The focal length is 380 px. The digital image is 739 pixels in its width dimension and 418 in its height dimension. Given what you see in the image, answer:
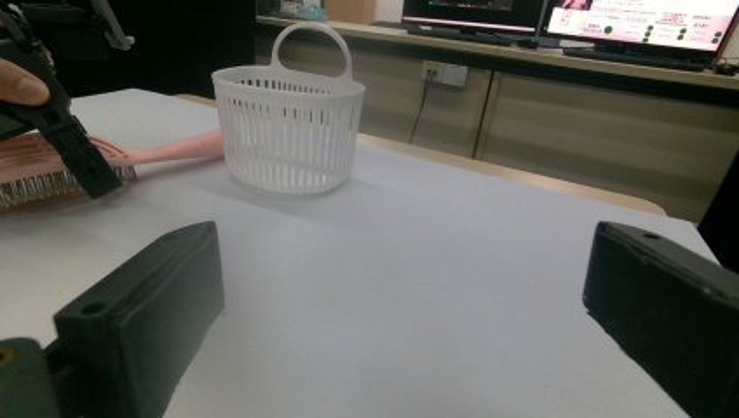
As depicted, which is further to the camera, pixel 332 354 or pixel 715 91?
pixel 715 91

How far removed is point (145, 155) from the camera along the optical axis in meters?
0.334

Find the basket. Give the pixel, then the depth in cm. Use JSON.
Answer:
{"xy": [288, 131], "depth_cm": 30.9}

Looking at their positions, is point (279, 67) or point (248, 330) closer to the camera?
point (248, 330)

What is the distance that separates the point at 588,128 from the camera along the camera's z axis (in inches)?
53.09

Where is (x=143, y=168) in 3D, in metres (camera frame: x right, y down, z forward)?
(-0.221, -0.040, 0.370)

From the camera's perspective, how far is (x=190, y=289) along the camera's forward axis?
0.237 ft

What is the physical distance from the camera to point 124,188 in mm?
330

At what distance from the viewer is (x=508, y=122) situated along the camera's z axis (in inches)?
57.01

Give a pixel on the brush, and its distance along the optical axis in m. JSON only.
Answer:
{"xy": [166, 150], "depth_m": 0.352}

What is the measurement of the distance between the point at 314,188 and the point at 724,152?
1504 mm

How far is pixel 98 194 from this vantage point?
285mm

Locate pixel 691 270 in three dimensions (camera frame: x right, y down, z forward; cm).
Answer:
(5.7, 1.1, 6.6)

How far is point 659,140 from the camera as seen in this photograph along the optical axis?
1.278m

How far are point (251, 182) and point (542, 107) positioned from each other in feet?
4.334

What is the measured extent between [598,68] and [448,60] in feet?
1.619

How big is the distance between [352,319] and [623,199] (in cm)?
40.2

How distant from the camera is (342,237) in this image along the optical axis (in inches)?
11.47

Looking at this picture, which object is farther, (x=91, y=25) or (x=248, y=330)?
(x=91, y=25)
